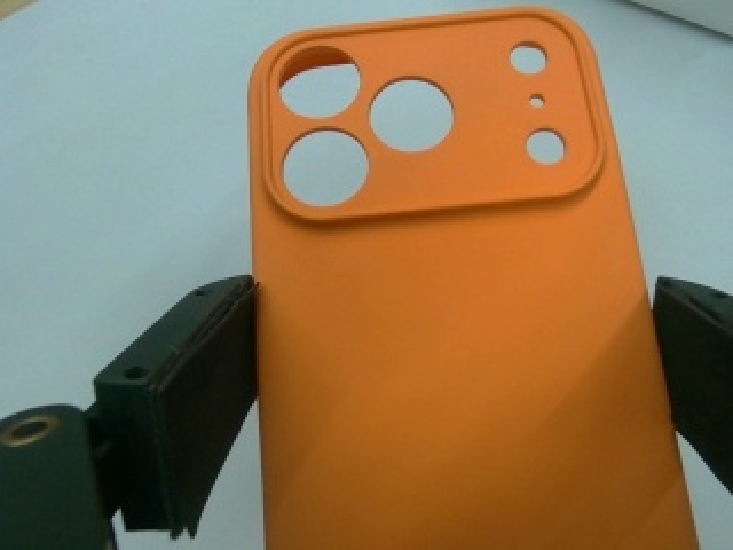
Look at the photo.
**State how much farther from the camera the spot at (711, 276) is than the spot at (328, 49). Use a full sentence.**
The distance from the camera to the spot at (711, 276) exceeds that to the spot at (328, 49) by 3.8 inches.

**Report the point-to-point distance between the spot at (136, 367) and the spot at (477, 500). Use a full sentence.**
The distance from the spot at (136, 367) to the spot at (477, 500) is 2.1 inches.

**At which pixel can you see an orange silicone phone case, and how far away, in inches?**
(452, 344), 3.3 inches

